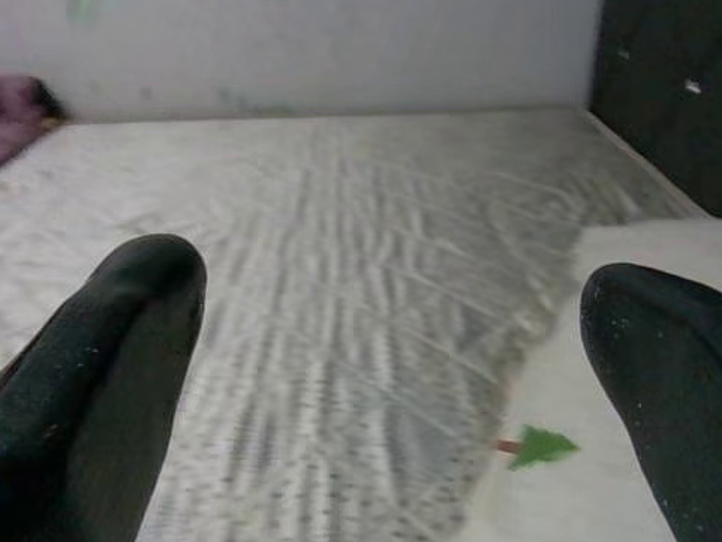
Query: am i right that the surface at (551,316) is further from camera than the surface at (205,485)
Return a boolean.
Result: True
Query: am i right that the surface at (167,410) is further from camera than the surface at (706,148)
Return a boolean.
Result: False
Query: am i right that the surface at (592,321) is further from camera than the surface at (204,186)
Return a boolean.
Result: False
Query: Give the 3D distance separating the surface at (205,485) and the surface at (706,148). Reply in plain English.
Result: About 84.0cm, straight-line.
Query: Estimate how far from the lens the surface at (232,494) is. Reply in plain English.
Result: The surface at (232,494) sits about 53.2cm away.
